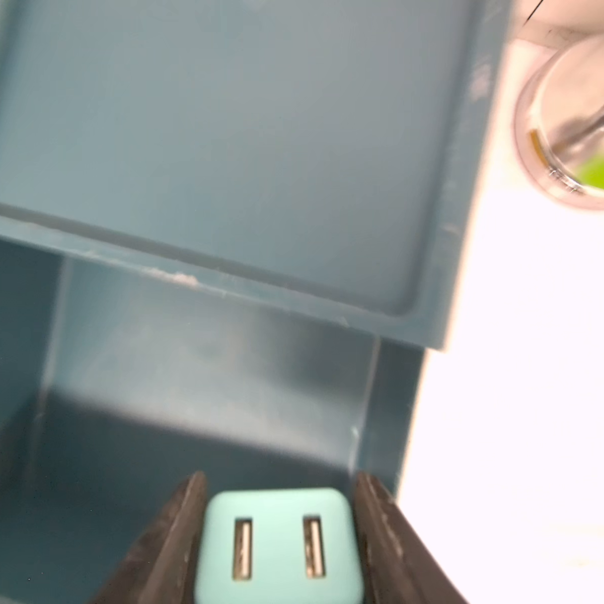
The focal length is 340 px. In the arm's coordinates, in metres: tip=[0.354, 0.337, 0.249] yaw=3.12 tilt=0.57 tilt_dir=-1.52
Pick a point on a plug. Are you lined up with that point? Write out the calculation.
Plug: at (279, 552)
Going straight down, the gripper lands at: (282, 495)
Gap right in the image: about 0.001 m
Gap up in the image: about -0.002 m
Image right, in the arm's axes = (cos(yaw), sin(yaw)) = (cos(3.12), sin(3.12)) = (-1.000, 0.022)
Image up, in the arm's axes = (-sin(yaw), cos(yaw)) = (-0.022, -1.000)
Move = gap right * image right + gap up * image up = 0.001 * (-1.000, 0.022) + (-0.002) * (-0.022, -1.000) = (-0.001, 0.002) m
Target = tip + move = (0.354, 0.337) + (-0.001, 0.002) = (0.353, 0.339) m
Distance to move = sqrt((-0.001)^2 + 0.002^2) = 0.002 m
Lined up (within 0.02 m)? 0.002 < 0.02, so yes
